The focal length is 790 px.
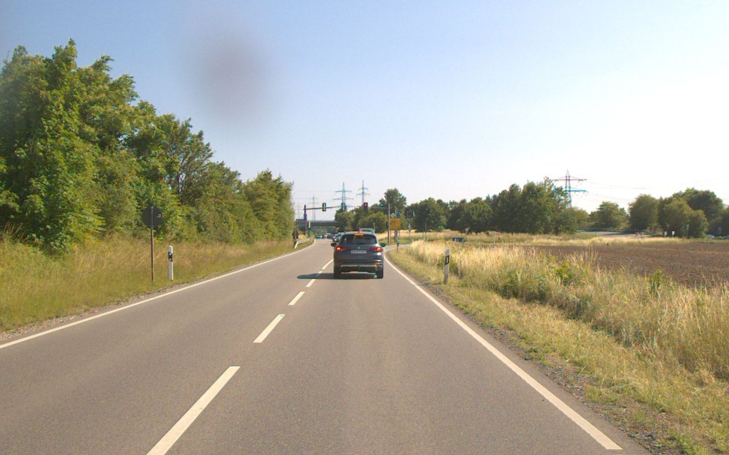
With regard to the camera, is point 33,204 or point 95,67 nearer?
point 33,204

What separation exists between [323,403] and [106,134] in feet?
99.9

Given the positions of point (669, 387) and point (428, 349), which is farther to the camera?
point (428, 349)

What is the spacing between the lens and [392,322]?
13975mm

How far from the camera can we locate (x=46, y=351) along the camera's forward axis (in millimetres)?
10238

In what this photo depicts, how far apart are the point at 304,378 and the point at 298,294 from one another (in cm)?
1184

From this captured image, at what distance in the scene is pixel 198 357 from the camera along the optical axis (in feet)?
32.1

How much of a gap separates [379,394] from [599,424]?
2111 mm

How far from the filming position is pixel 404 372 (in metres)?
8.96

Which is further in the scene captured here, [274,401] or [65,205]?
[65,205]

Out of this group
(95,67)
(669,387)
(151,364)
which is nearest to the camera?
(669,387)

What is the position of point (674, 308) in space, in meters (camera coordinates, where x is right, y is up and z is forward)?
(4.67, -1.16, 11.89)

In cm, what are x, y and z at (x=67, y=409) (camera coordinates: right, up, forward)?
(-257, -150, 690)

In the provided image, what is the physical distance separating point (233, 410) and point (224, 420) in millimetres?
316

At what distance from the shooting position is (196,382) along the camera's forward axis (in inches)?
324

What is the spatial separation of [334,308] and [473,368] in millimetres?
7374

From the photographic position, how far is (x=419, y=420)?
21.7ft

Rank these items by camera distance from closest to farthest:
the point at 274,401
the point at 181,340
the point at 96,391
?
1. the point at 274,401
2. the point at 96,391
3. the point at 181,340

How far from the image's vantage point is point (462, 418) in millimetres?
6643

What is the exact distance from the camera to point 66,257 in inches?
969

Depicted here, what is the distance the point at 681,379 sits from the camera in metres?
8.77

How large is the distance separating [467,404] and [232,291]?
568 inches

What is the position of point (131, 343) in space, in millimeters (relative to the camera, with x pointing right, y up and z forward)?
(-3202, -1526, 10958)
